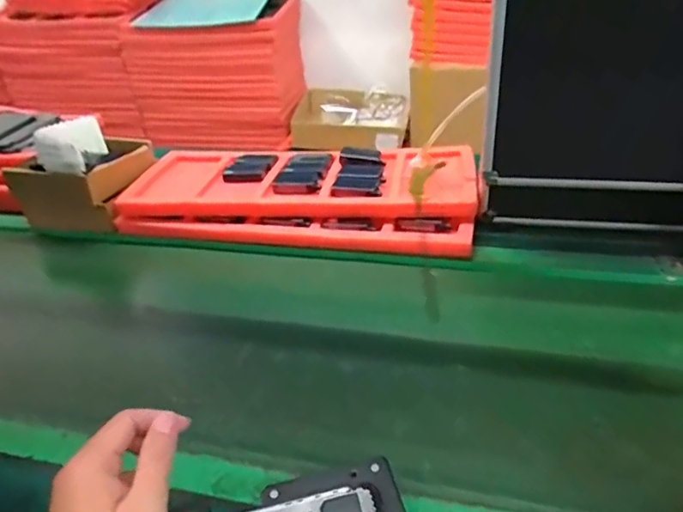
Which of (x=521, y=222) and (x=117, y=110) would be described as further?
(x=117, y=110)

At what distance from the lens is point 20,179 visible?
82.6 cm

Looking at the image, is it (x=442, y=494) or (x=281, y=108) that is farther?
(x=281, y=108)

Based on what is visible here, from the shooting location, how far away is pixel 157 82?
2046 millimetres

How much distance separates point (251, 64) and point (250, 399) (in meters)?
1.688

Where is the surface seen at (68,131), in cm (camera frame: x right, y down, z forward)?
(-49.0, -22.4, 95.9)

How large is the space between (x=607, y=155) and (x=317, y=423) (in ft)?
1.587

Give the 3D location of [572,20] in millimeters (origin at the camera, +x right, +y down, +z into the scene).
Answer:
(259, -264, 600)

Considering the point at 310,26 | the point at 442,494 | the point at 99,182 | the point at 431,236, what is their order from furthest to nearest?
1. the point at 310,26
2. the point at 99,182
3. the point at 431,236
4. the point at 442,494

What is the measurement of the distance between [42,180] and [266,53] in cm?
130.8

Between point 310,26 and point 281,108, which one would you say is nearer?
point 281,108

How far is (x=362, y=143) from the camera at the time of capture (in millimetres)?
1875

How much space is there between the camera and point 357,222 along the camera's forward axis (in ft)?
2.604

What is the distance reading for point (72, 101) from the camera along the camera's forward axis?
2.224 meters

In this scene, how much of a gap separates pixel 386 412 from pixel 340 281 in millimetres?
241

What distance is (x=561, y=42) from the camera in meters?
0.616

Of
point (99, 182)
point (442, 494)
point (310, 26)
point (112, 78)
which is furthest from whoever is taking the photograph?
point (310, 26)

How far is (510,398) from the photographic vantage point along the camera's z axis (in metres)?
0.541

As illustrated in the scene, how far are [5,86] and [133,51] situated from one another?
56.6 cm

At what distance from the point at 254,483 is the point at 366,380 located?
0.155 meters

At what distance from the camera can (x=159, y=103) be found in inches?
82.29

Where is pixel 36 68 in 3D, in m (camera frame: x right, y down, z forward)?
(-1.163, -0.715, 2.040)

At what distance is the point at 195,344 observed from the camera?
65.5cm
